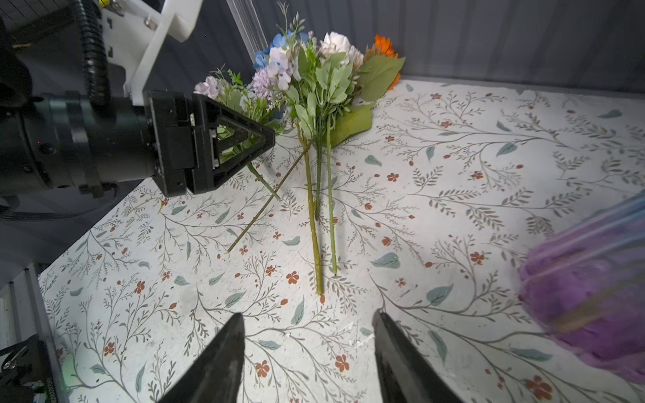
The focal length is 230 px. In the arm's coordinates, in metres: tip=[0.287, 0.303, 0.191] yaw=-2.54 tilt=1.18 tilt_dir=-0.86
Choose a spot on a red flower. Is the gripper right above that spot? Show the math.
Red flower: at (341, 360)
Where the gripper would land: (354, 368)
Offset right in the picture ≈ -0.012 m
Offset up in the picture ≈ 0.007 m
Picture right, in the arm's axes = (cos(yaw), sin(yaw)) = (cos(-2.54), sin(-2.54)) = (-0.824, -0.566)
Picture up, in the arm's axes = (-sin(yaw), cos(yaw)) = (0.566, -0.824)
Move = offset right * picture right + offset up * picture up = -0.012 * (-0.824, -0.566) + 0.007 * (0.566, -0.824) = (0.014, 0.001) m
Target = tip + move = (0.287, 0.303) + (0.014, 0.001) = (0.301, 0.304) m
Distance to move = sqrt(0.014^2 + 0.001^2) = 0.014 m
Lined up (within 0.02 m)? 0.014 < 0.02, so yes
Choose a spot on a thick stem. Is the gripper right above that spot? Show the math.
Thick stem: at (334, 265)
Where the gripper would land: (354, 368)
Offset right in the picture ≈ -0.008 m
Offset up in the picture ≈ 0.094 m
Picture right, in the arm's axes = (cos(yaw), sin(yaw)) = (cos(-2.54), sin(-2.54)) = (-0.824, -0.566)
Picture up, in the arm's axes = (-sin(yaw), cos(yaw)) = (0.566, -0.824)
Move = offset right * picture right + offset up * picture up = -0.008 * (-0.824, -0.566) + 0.094 * (0.566, -0.824) = (0.060, -0.073) m
Target = tip + move = (0.287, 0.303) + (0.060, -0.073) = (0.347, 0.230) m
Distance to move = sqrt(0.060^2 + (-0.073)^2) = 0.094 m
Lined up (within 0.02 m)? 0.094 >= 0.02, so no
